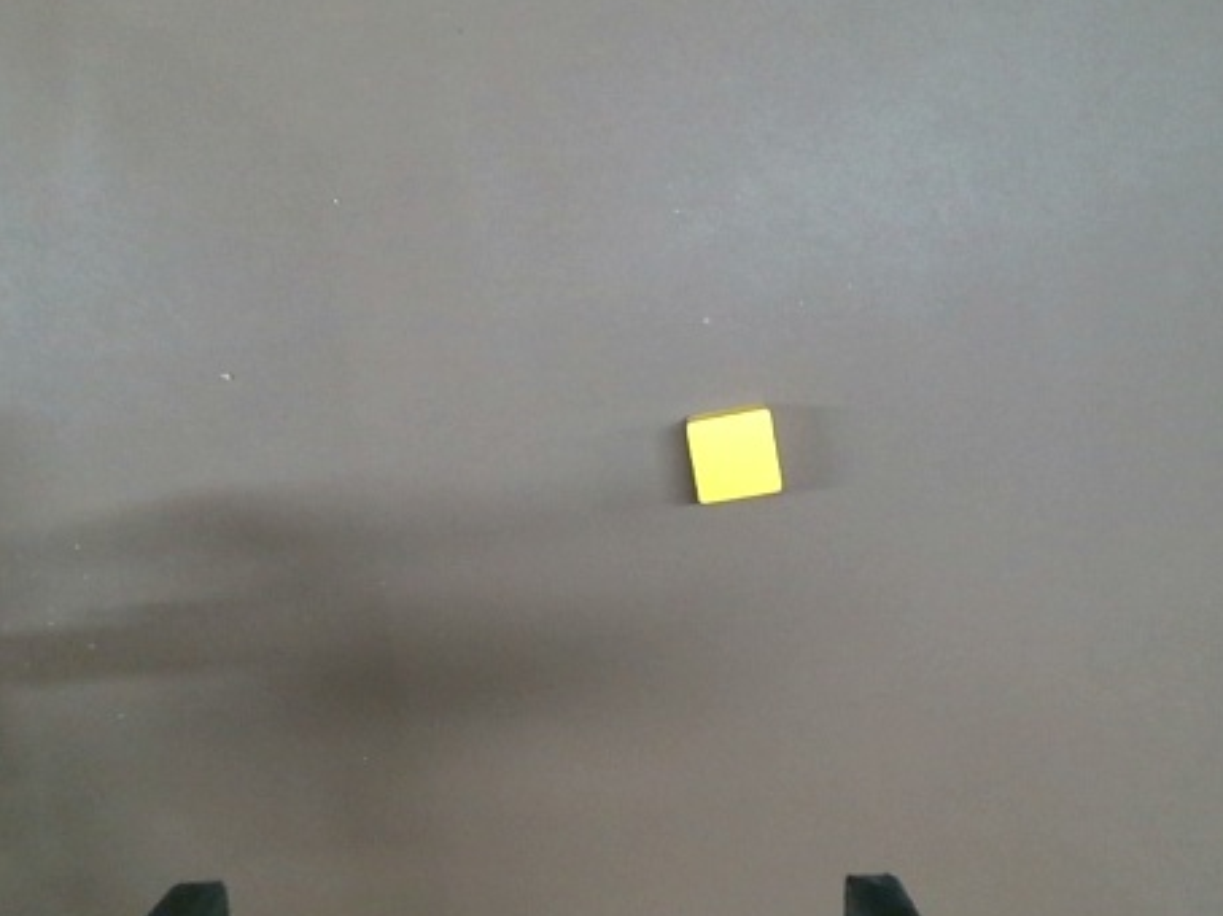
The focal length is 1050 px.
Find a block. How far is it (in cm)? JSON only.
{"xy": [736, 459], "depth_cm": 62.5}
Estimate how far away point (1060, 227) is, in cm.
61.7
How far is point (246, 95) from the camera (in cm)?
64.9
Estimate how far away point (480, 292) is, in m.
0.66
